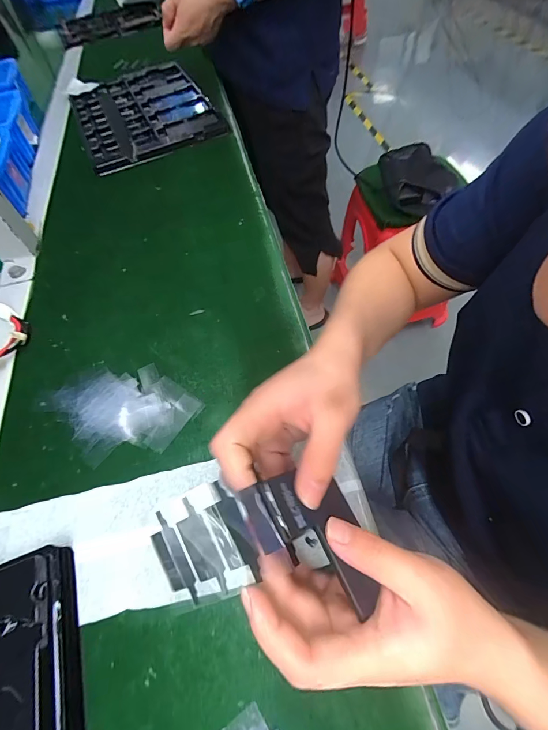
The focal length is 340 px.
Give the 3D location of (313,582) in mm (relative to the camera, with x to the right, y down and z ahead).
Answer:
(24, 132, 207)

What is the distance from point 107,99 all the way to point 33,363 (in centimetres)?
58.8

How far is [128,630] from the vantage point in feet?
0.743

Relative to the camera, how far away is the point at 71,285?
0.398m

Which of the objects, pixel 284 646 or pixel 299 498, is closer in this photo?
pixel 284 646

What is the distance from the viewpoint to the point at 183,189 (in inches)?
18.99

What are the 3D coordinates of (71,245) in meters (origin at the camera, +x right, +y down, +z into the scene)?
(-0.258, -0.153, 0.436)

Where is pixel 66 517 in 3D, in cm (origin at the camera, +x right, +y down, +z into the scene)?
(-16.3, 12.0, 26.8)

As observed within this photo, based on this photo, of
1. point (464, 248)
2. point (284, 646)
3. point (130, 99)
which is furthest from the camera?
point (130, 99)

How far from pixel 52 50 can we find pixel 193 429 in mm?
1960

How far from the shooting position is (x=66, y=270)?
0.412 meters

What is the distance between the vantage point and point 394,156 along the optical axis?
94.2cm

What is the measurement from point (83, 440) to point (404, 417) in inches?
15.44

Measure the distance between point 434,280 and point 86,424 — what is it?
1.152ft

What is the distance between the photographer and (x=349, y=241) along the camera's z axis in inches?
49.00

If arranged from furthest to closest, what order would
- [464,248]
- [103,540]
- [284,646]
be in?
[464,248], [103,540], [284,646]

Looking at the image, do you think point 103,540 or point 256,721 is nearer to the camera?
point 256,721

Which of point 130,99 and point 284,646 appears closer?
point 284,646

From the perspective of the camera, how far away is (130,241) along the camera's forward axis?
436mm

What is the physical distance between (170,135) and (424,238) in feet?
1.519

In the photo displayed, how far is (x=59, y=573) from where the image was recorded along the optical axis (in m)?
0.235

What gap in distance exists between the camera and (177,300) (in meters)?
0.383

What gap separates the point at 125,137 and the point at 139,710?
70.8 cm
